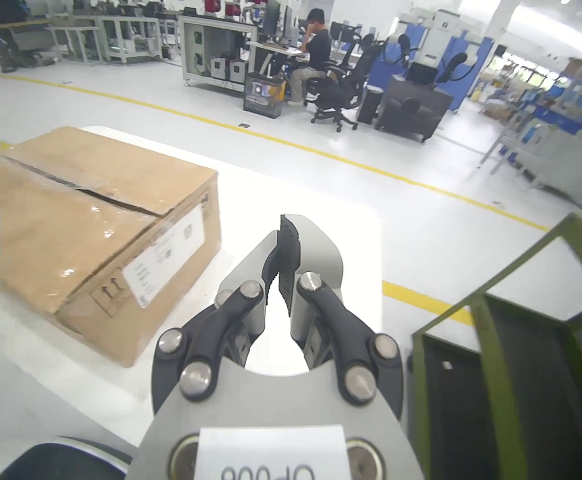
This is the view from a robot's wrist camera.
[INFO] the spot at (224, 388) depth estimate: 6 cm.
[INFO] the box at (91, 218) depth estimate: 22 cm.
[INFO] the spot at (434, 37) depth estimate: 239 cm.
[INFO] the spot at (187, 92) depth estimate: 298 cm.
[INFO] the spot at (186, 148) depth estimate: 191 cm.
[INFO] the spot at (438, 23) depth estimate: 230 cm.
